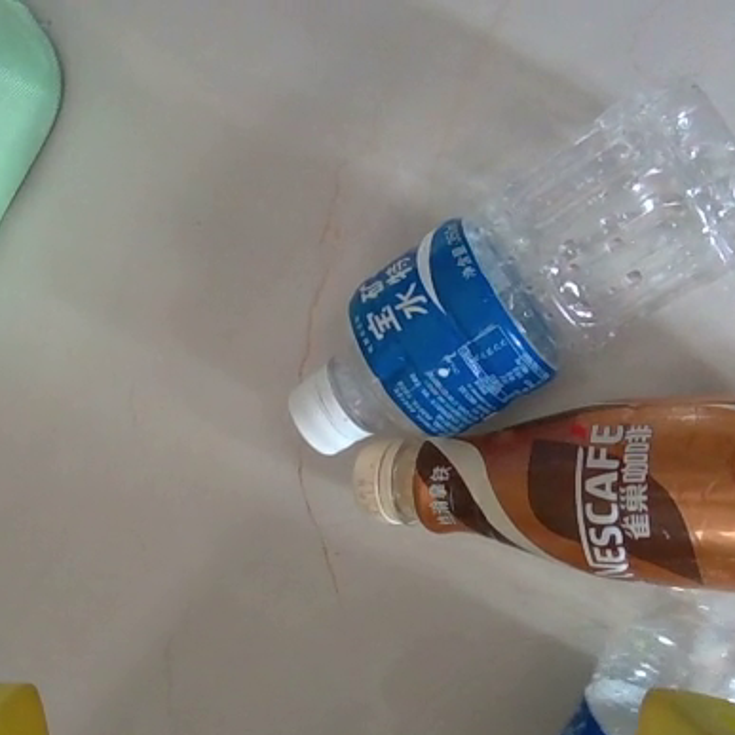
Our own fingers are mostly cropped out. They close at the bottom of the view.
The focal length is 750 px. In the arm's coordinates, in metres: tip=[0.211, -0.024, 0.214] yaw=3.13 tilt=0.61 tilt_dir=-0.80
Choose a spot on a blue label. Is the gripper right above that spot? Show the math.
Blue label: pixel (437, 337)
Going straight down, the gripper lands at: (559, 543)
Gap right in the image ≈ -0.036 m
Gap up in the image ≈ 0.064 m
Image right, in the arm's axes = (cos(yaw), sin(yaw)) = (cos(3.13), sin(3.13)) = (-1.000, 0.012)
Image up, in the arm's axes = (-sin(yaw), cos(yaw)) = (-0.012, -1.000)
Move = gap right * image right + gap up * image up = -0.036 * (-1.000, 0.012) + 0.064 * (-0.012, -1.000) = (0.035, -0.064) m
Target = tip + move = (0.211, -0.024) + (0.035, -0.064) = (0.246, -0.088) m
Length of the move = sqrt(0.035^2 + (-0.064)^2) = 0.073 m
Lined up (within 0.02 m)? 0.073 >= 0.02, so no
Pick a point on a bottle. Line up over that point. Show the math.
Bottle: pixel (635, 217)
Going straight down, the gripper lands at: (559, 543)
Gap right in the image ≈ 0.021 m
Gap up in the image ≈ 0.096 m
Image right, in the arm's axes = (cos(yaw), sin(yaw)) = (cos(3.13), sin(3.13)) = (-1.000, 0.012)
Image up, in the arm's axes = (-sin(yaw), cos(yaw)) = (-0.012, -1.000)
Move = gap right * image right + gap up * image up = 0.021 * (-1.000, 0.012) + 0.096 * (-0.012, -1.000) = (-0.022, -0.096) m
Target = tip + move = (0.211, -0.024) + (-0.022, -0.096) = (0.189, -0.120) m
Length of the move = sqrt((-0.022)^2 + (-0.096)^2) = 0.098 m
Lined up to begin with (within 0.02 m)? 0.098 >= 0.02, so no
